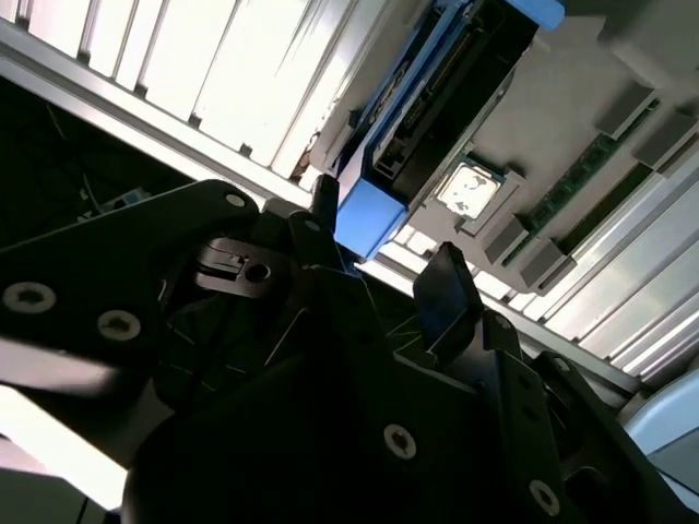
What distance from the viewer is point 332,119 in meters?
0.29

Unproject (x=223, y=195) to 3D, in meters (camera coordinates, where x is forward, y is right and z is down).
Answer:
(0.106, -0.031, -0.016)

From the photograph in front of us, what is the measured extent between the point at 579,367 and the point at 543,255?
143 millimetres

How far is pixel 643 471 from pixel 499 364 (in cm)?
3.6

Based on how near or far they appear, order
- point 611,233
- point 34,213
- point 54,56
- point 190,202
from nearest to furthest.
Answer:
point 190,202, point 54,56, point 611,233, point 34,213

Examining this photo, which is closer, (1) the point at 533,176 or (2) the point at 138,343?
(2) the point at 138,343

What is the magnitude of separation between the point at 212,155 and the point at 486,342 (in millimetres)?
262

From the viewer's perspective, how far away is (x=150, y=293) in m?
0.07

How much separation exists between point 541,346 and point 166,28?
0.38 meters

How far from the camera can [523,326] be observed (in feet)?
1.23

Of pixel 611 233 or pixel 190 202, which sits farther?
pixel 611 233

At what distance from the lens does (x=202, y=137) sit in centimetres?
30.6

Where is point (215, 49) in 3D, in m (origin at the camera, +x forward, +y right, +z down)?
(0.278, -0.086, -0.136)

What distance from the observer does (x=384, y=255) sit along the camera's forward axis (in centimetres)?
34.8

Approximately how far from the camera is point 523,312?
0.37 meters

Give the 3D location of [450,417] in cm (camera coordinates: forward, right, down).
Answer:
(8.2, 2.0, 3.0)

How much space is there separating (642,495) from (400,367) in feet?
0.18

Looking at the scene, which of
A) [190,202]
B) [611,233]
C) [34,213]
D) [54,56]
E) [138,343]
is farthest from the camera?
[34,213]

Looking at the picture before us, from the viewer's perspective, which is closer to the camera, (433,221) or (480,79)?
(480,79)

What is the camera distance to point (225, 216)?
10.0cm

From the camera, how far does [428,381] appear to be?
88 mm

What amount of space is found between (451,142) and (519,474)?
0.349 ft

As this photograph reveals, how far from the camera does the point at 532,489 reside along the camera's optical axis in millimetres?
68
